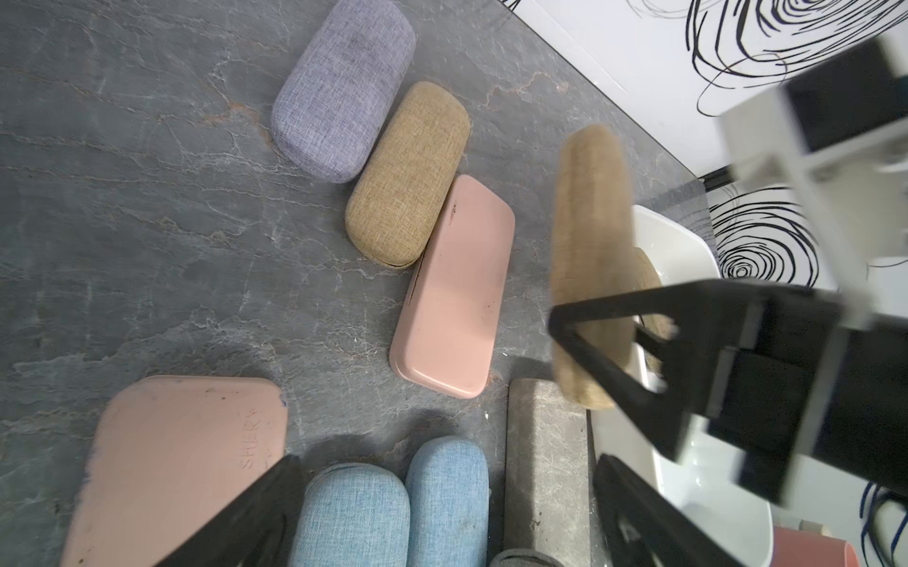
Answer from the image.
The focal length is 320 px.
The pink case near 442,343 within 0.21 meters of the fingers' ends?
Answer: Yes.
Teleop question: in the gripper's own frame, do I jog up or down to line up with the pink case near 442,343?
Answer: Down.
